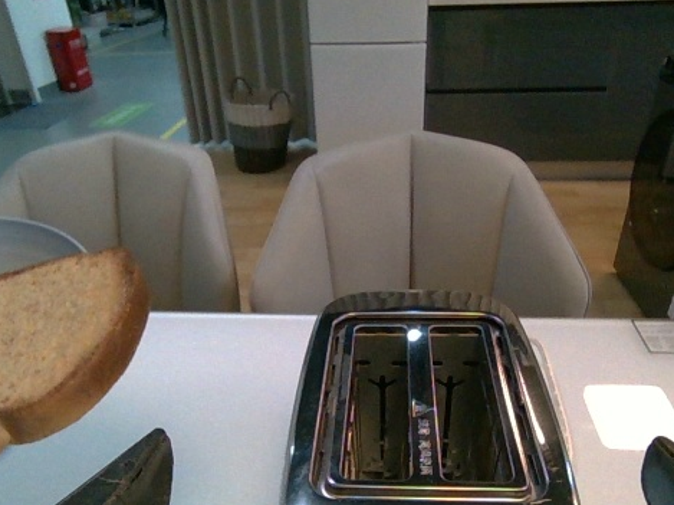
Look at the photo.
How far should the end effector advance along its axis to be level with the bread at 9,357? Use mm. Roughly is fine. Say it as you would aloud.
Answer: One hundred fifteen millimetres
